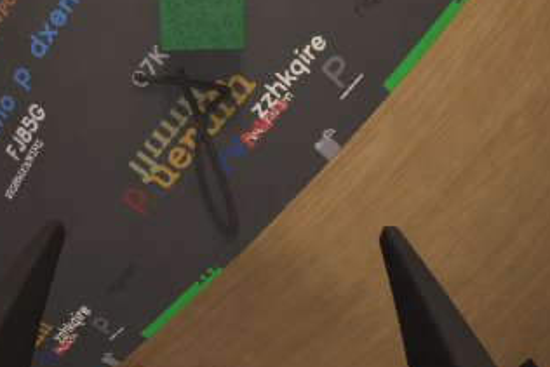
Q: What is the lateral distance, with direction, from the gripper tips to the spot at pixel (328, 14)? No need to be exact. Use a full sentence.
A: Seen from the wrist camera, the spot at pixel (328, 14) is offset from the fingertips by 9 centimetres right.
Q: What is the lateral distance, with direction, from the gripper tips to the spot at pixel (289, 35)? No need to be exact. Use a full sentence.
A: Seen from the wrist camera, the spot at pixel (289, 35) is offset from the fingertips by 5 centimetres right.
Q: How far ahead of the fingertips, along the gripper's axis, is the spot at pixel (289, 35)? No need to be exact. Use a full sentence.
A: The forward distance from the fingertips along the gripper's axis to the spot at pixel (289, 35) is 24 centimetres.
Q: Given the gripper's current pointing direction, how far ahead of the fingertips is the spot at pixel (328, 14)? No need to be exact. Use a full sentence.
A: The gripper's remaining advance to be level with the spot at pixel (328, 14) is 24 centimetres.
